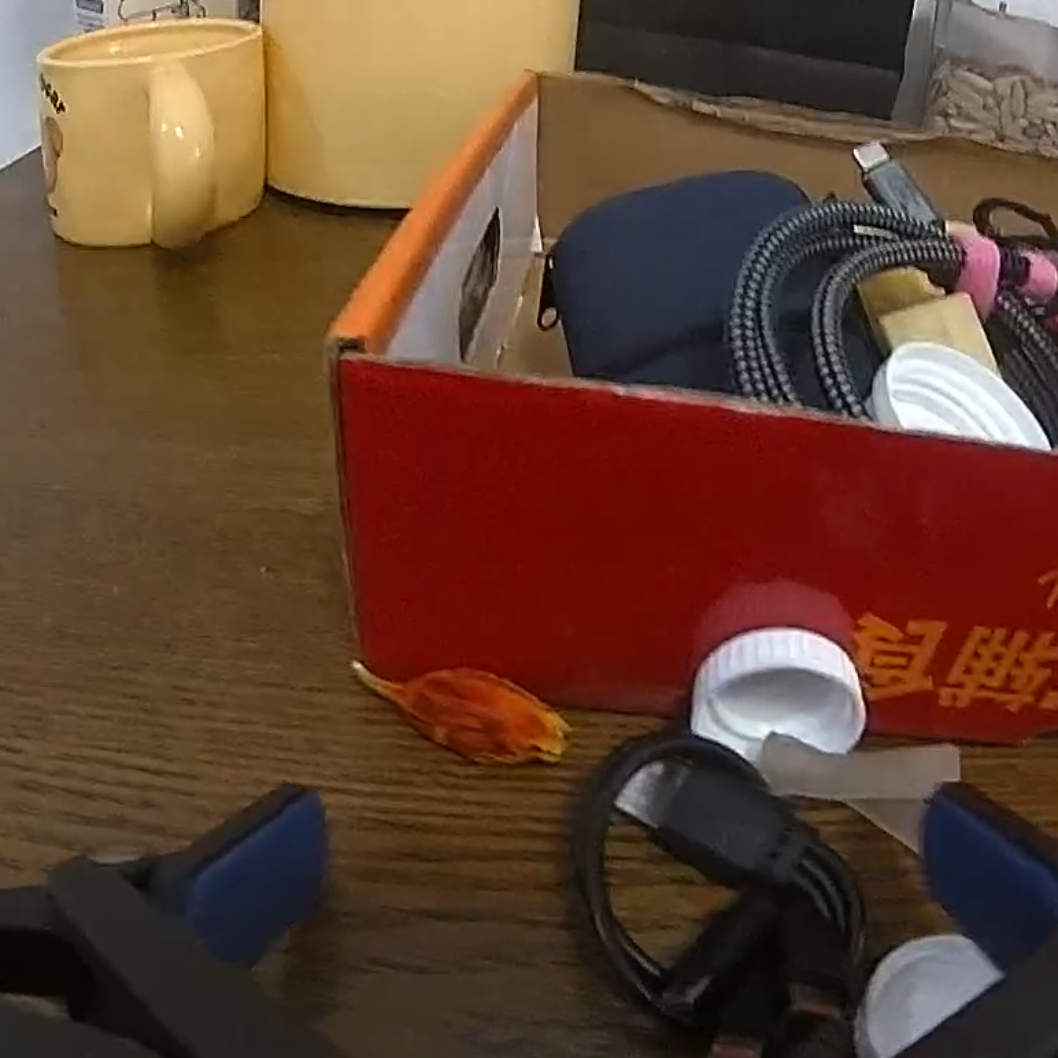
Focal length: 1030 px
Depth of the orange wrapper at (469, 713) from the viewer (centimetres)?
Approximately 18 centimetres.
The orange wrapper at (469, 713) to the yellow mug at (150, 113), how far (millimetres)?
roughly 258 millimetres
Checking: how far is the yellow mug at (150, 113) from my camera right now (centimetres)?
Depth: 30 centimetres.
